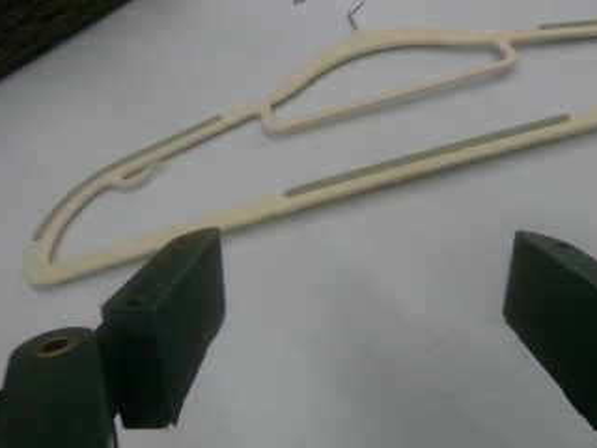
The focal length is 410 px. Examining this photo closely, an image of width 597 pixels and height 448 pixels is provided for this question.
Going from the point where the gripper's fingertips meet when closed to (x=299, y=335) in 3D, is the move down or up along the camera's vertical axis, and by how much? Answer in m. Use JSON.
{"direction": "down", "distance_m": 0.040}

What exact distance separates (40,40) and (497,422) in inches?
15.16

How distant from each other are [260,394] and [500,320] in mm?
100

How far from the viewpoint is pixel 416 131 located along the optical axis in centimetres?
21.8

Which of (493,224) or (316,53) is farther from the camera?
(316,53)

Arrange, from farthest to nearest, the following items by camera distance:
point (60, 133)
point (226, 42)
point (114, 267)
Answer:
point (226, 42)
point (60, 133)
point (114, 267)

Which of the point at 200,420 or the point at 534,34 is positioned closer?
the point at 200,420

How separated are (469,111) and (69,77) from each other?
0.278m

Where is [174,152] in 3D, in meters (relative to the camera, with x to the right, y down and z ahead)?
(-0.071, -0.042, 0.241)

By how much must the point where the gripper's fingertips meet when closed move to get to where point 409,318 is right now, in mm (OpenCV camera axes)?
(29, 32, 53)

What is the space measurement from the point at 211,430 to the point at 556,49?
0.275 meters

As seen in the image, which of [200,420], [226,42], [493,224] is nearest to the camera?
[200,420]

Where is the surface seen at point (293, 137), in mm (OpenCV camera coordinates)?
(-2, -49, 232)

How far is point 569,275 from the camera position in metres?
0.073

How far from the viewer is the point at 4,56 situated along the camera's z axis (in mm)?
311

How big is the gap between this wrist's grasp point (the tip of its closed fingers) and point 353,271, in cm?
7.1

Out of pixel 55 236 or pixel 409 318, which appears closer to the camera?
pixel 409 318

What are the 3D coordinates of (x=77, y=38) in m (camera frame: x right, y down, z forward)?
(-0.176, -0.149, 0.336)

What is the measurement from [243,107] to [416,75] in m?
0.108

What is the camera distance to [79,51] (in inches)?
12.80

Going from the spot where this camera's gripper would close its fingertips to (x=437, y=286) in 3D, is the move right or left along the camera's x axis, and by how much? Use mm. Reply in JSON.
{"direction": "right", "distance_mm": 42}

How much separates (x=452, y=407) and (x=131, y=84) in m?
0.277

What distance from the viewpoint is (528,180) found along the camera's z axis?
18.8 cm

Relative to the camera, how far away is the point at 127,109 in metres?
0.274

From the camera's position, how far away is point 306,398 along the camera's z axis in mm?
155

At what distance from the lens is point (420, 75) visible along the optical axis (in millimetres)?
242

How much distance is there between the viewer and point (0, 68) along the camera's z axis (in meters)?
0.313
